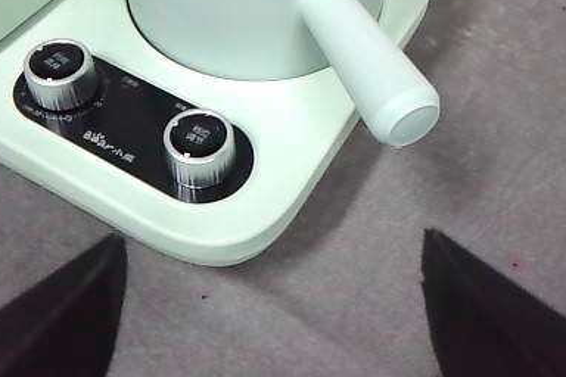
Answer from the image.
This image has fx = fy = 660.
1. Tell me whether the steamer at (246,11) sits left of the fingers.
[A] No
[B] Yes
B
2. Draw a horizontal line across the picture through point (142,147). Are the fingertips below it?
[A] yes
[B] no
A
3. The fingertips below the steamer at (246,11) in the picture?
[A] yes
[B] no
A
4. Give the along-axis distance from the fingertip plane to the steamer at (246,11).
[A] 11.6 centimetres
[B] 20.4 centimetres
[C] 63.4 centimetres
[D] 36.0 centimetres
B
